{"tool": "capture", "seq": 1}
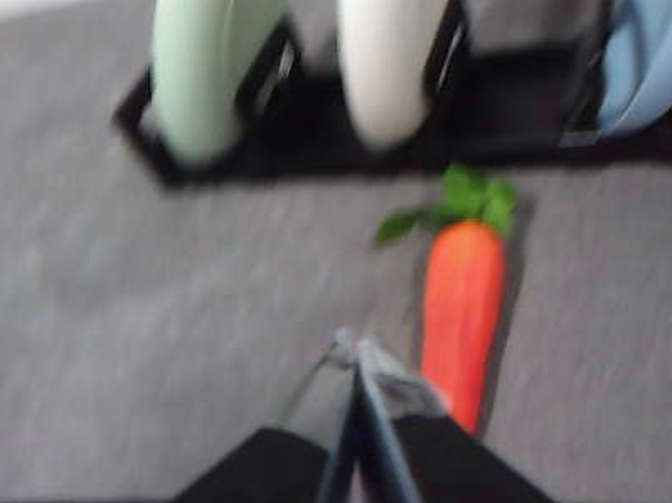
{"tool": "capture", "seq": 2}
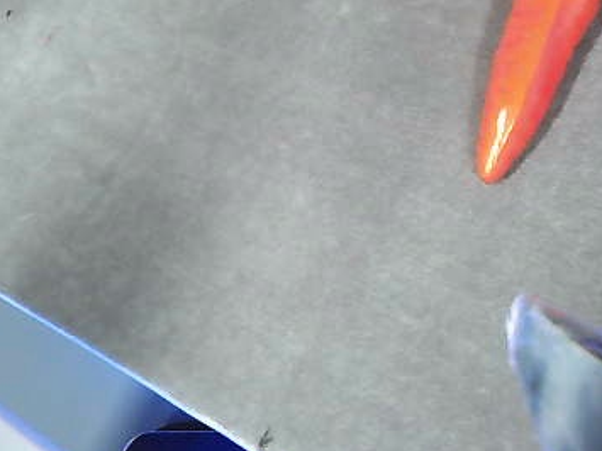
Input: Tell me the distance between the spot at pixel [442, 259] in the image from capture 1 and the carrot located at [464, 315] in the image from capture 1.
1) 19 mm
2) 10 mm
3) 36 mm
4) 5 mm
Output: 3
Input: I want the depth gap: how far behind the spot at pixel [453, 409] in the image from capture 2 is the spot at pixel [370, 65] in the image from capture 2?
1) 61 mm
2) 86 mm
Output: 1
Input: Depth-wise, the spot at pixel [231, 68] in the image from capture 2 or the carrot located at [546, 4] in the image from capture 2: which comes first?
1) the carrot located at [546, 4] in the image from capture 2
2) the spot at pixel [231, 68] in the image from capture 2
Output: 1
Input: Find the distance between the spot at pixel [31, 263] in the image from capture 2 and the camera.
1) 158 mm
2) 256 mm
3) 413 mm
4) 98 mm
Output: 3
